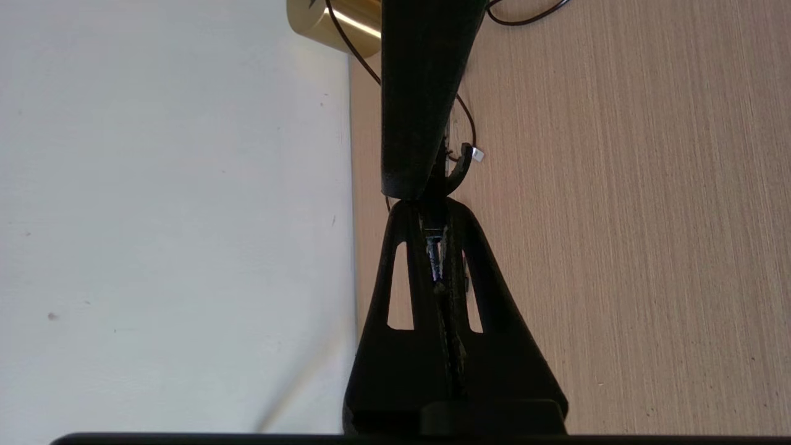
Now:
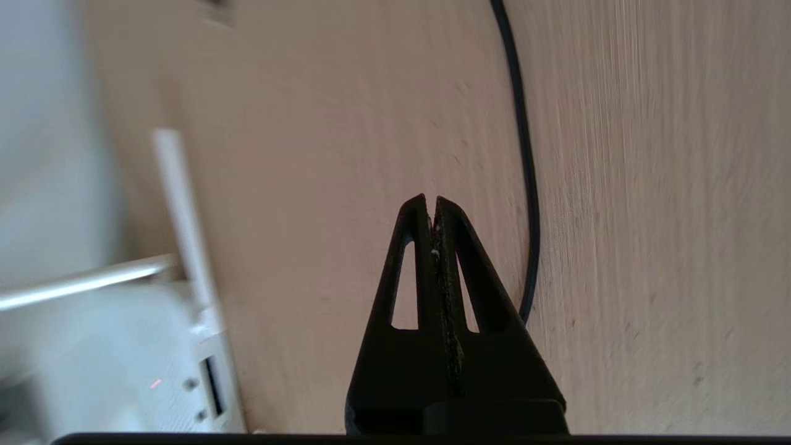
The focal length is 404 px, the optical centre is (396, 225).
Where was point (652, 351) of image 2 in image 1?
out of view
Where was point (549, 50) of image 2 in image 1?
[711, 413]
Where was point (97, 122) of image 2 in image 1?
[351, 332]
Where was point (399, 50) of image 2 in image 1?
[589, 367]
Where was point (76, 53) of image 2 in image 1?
[350, 288]
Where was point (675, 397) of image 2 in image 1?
out of view
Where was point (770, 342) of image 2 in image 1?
out of view
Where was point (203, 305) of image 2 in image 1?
out of view
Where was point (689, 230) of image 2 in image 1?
out of view
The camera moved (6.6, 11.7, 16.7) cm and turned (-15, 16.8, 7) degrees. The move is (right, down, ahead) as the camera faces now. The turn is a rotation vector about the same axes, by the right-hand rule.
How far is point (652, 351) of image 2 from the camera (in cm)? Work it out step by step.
In image 1: out of view, so can't triangulate
Estimated depth ≈ 21.8 cm
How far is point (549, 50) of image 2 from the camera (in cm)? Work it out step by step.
In image 1: (711, 413)
Lens distortion: small
Without the rotation = (711, 413) rotated by (15, -16.8, -7) degrees = (549, 253)
Shift in y = 253 - 50 = 203 px
Pixels from centre = 253 - 225 = 28 px
Depth = (focal length * move down - pixels from centre * move ahead) / shift = (404 * 11.7 - 28 * 16.7) / 203 = (4726.8 - 467.6) / 203 = 4259.2 / 203 = 21.0 cm
